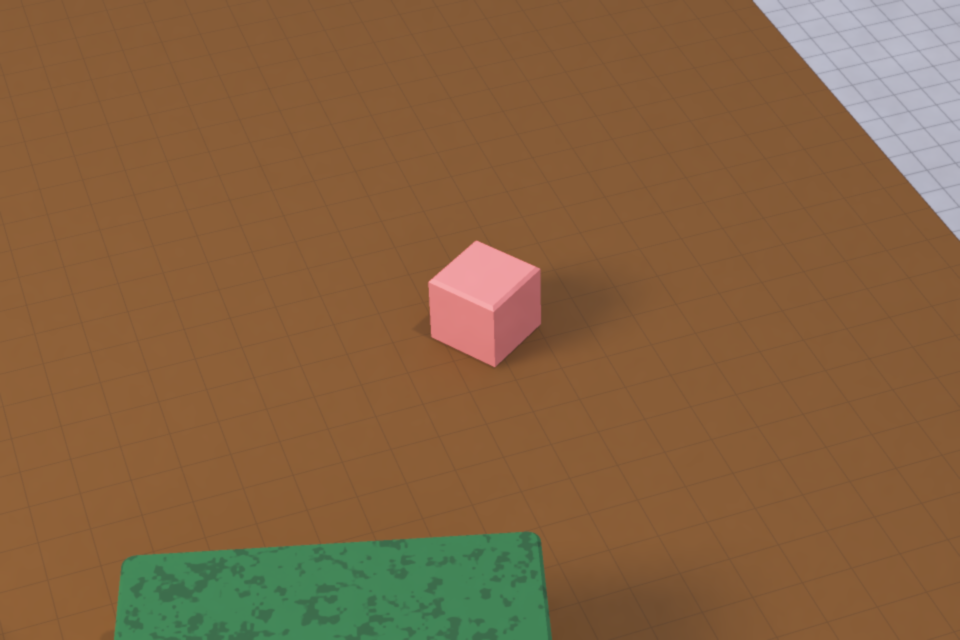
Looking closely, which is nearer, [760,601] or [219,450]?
[760,601]

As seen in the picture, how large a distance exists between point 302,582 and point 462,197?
0.205 metres

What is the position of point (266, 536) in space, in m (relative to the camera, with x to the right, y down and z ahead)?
(-0.059, 0.060, 0.558)

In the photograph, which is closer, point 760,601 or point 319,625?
point 319,625

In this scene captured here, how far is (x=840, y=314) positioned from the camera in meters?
0.622

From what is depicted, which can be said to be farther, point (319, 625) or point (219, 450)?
point (219, 450)

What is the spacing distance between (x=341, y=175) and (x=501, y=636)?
0.239m

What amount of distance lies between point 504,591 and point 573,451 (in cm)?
9.2

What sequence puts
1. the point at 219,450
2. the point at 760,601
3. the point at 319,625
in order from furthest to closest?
the point at 219,450 → the point at 760,601 → the point at 319,625

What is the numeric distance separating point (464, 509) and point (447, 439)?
2.8 cm

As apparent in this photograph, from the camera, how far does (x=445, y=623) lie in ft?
1.603

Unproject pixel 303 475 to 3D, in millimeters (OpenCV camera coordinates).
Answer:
(-50, 44, 576)

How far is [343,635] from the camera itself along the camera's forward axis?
19.16 inches

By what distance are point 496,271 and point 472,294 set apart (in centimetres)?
1.3

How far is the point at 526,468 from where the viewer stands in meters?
0.576

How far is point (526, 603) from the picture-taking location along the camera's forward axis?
49.3 cm

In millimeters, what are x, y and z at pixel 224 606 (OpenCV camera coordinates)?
(-63, 70, 494)

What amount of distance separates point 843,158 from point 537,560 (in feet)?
0.784

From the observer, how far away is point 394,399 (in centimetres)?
59.8

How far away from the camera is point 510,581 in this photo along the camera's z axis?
0.498 m

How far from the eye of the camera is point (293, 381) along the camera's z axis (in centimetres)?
60.5

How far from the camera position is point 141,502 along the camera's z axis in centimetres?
56.9

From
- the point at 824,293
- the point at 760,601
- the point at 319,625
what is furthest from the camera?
the point at 824,293
